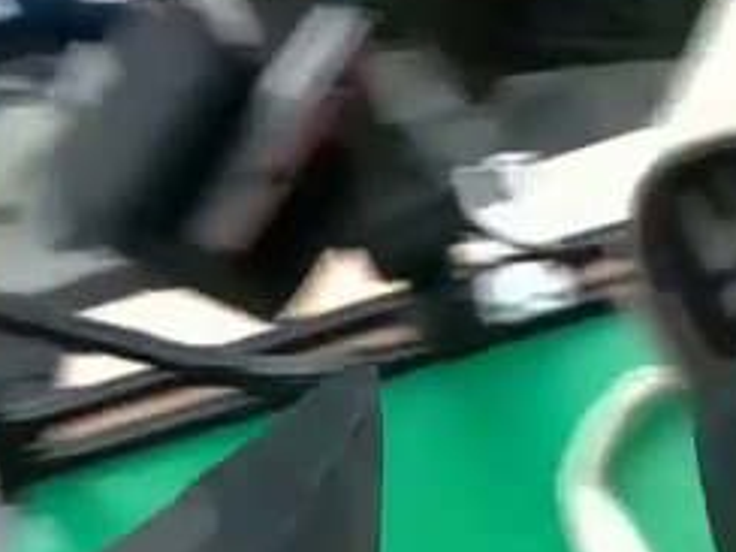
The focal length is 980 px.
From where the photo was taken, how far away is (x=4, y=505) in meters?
0.825

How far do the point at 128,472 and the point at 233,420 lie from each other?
95 mm

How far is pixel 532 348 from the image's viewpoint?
70.1 centimetres

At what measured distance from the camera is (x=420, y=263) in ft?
2.238

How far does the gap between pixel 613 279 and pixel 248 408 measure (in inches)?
11.88

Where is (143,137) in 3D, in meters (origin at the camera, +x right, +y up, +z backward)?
(-0.038, 0.024, -0.169)

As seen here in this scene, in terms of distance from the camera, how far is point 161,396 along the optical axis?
31.89 inches

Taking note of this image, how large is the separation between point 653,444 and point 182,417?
0.375 metres

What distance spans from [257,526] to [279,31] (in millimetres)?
130

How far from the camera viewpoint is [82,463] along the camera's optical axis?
819mm

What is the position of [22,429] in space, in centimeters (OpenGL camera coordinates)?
(-28.2, -12.6, -82.7)

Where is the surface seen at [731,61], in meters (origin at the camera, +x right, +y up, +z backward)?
(0.049, 0.029, -0.126)

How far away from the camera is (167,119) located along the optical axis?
0.560 ft

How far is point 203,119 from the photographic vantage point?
177 mm

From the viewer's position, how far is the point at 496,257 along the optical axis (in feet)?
2.383

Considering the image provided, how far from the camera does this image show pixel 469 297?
725mm
